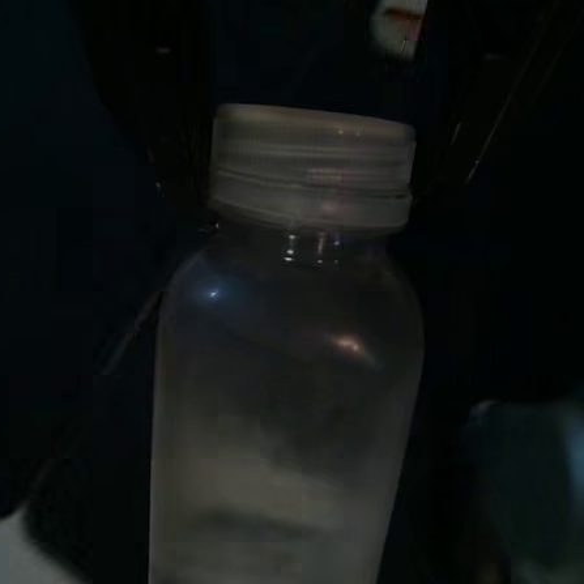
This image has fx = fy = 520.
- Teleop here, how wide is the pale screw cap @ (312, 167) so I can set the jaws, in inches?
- 0.7 inches or so.
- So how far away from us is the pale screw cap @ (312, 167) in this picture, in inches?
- Depth: 3.2 inches.
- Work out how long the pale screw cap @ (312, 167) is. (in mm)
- Around 33 millimeters long.
